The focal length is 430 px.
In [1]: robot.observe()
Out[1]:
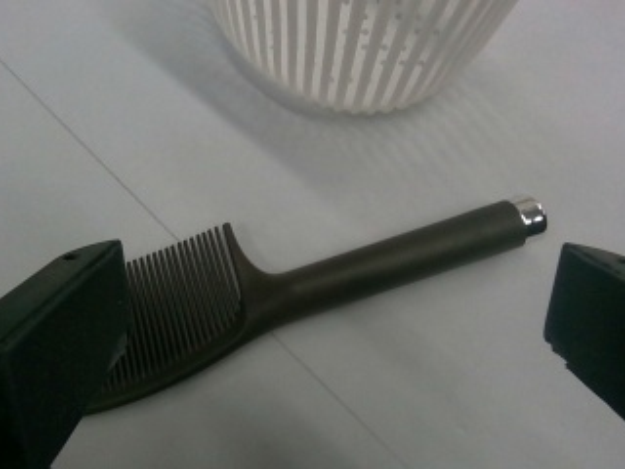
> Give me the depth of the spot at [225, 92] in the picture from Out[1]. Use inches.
7.4
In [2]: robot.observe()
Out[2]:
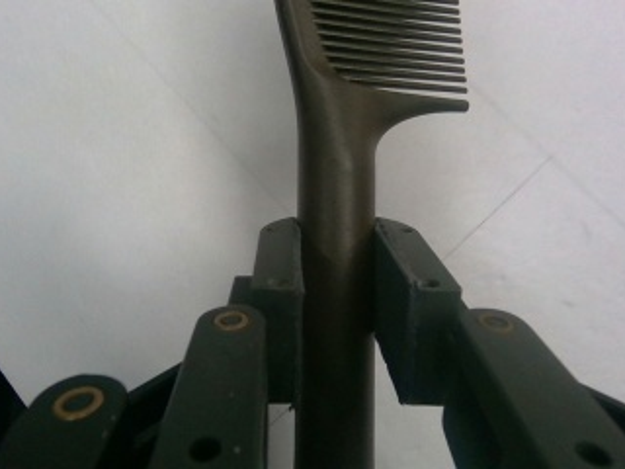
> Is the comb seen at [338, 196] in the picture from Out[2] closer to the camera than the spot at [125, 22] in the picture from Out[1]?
Yes
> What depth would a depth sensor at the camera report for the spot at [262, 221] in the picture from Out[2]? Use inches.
6.2
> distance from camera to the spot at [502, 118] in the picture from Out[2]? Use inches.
6.9
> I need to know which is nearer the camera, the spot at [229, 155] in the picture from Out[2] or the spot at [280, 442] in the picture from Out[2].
spot at [280, 442] in the picture from Out[2]
